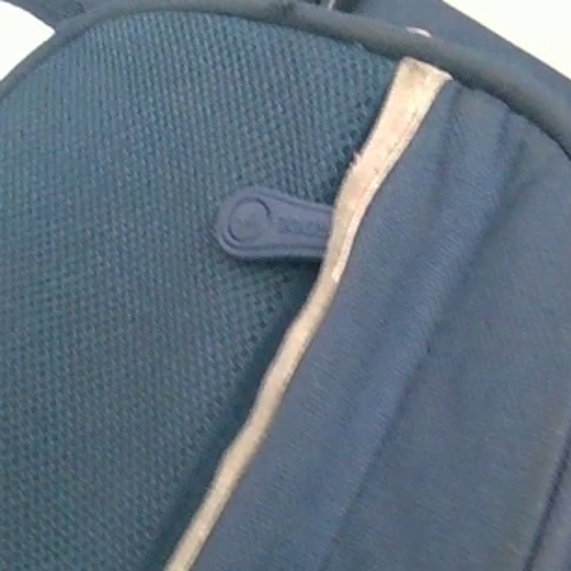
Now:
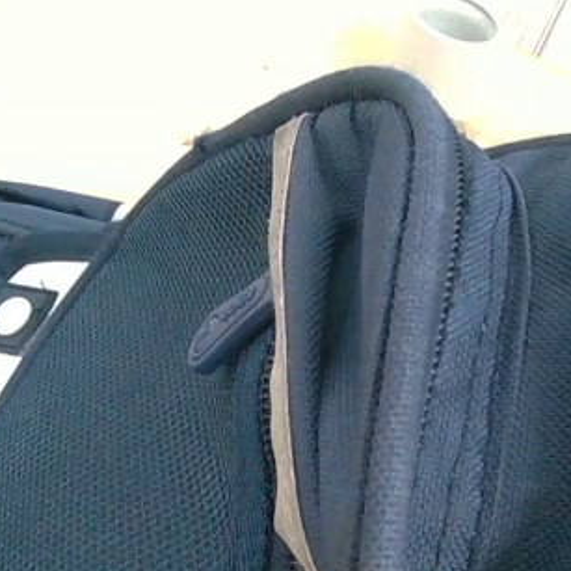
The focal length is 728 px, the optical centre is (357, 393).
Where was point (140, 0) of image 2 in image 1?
out of view
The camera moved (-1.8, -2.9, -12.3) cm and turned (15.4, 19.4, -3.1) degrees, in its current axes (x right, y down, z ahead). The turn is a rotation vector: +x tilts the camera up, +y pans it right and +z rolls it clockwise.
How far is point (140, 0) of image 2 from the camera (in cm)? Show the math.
Same point in image 1: out of view, so can't triangulate
Depth by eye ≈ 53.6 cm
